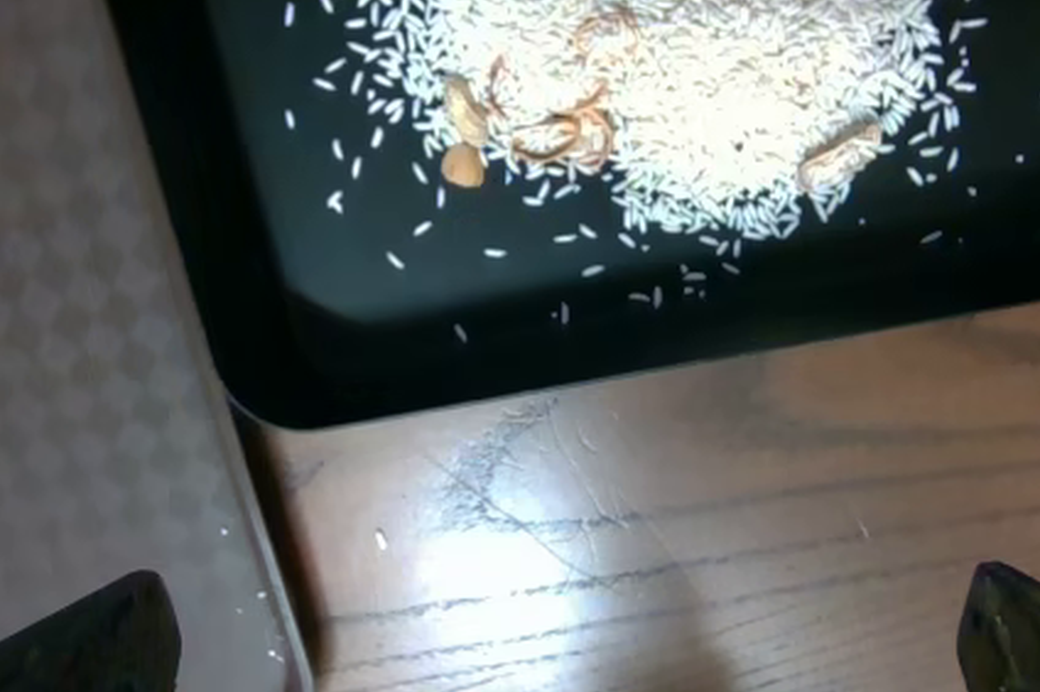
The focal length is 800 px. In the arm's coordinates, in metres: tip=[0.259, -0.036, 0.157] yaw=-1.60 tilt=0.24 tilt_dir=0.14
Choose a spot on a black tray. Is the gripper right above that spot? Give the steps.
Black tray: at (339, 349)
Where the gripper would land: (573, 373)
Error right in the image ≈ -0.078 m
Error up in the image ≈ 0.001 m
Image right, in the arm's axes = (cos(yaw), sin(yaw)) = (cos(-1.60), sin(-1.60)) = (-0.029, -1.000)
Image up, in the arm's axes = (-sin(yaw), cos(yaw)) = (1.000, -0.029)
Move = error right × image right + error up × image up = -0.078 × (-0.029, -1.000) + 0.001 × (1.000, -0.029) = (0.003, 0.078) m
Goal = tip + move = (0.259, -0.036) + (0.003, 0.078) = (0.262, 0.042) m
Distance to move = √(0.003² + 0.078²) = 0.078 m
Lined up (within 0.02 m)? 0.078 ≥ 0.02, so no
